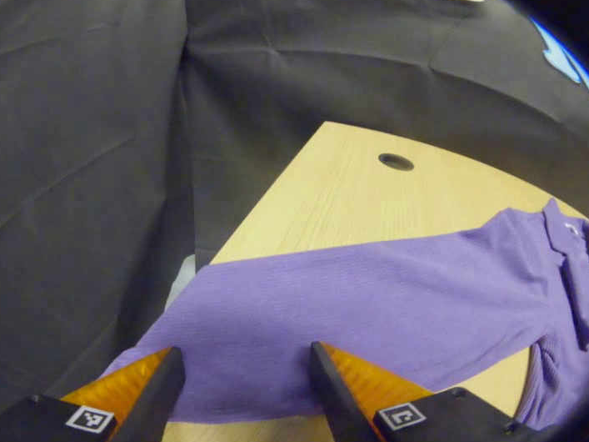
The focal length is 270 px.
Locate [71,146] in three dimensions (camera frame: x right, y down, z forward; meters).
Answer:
(-0.409, -0.176, 0.355)

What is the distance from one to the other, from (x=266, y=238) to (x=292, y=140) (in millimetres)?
500

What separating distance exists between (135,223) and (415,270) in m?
0.65

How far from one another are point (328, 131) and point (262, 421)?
20.53 inches

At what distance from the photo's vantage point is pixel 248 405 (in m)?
0.11

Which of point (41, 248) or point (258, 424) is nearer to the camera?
point (258, 424)

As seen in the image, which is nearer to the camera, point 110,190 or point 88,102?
point 88,102

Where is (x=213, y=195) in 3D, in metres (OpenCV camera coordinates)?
(-0.267, -0.100, 0.858)

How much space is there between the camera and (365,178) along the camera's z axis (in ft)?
1.18

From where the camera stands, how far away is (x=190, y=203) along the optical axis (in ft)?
2.86

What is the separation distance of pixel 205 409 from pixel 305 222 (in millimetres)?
205

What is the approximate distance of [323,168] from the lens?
14.55 inches

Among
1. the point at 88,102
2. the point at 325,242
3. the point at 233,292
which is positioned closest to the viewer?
the point at 233,292

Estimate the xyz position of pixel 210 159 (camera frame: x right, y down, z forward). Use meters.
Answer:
(-0.253, -0.219, 0.775)

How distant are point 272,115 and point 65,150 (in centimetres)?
49.4

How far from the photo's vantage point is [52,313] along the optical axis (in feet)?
1.14

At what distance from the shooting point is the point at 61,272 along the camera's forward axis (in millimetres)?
379

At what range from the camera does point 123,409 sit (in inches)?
2.36

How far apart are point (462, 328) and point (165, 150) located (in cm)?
76.0

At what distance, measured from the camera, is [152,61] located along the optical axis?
0.47 metres

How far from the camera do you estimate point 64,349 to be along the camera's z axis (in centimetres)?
37.1

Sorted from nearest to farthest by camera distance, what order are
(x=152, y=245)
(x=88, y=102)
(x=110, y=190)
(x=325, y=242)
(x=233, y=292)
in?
(x=233, y=292) < (x=325, y=242) < (x=88, y=102) < (x=110, y=190) < (x=152, y=245)
